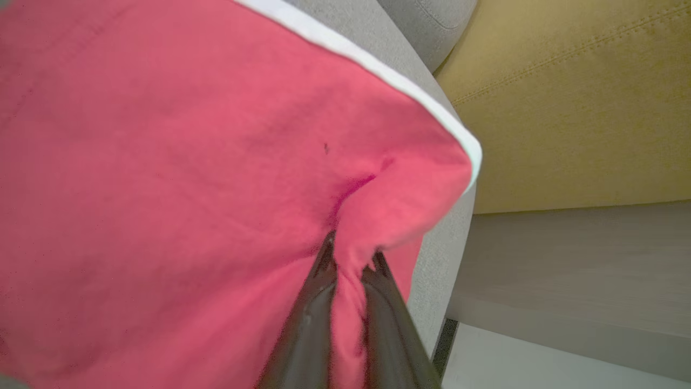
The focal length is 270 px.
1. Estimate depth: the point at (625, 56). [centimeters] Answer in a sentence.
The depth of the point at (625, 56) is 25.0 cm.
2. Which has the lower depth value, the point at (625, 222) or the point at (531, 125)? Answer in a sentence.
Checking the point at (625, 222) against the point at (531, 125), the one with less depth is the point at (531, 125).
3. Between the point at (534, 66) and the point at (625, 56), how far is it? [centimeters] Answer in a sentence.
The estimated distance from the point at (534, 66) to the point at (625, 56) is 8.6 cm.
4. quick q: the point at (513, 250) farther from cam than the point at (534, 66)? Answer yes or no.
yes
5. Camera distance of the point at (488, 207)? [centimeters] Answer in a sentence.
In this image, the depth of the point at (488, 207) is roughly 51.4 cm.
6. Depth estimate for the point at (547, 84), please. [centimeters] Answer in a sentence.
The point at (547, 84) is at a depth of 30.7 cm.
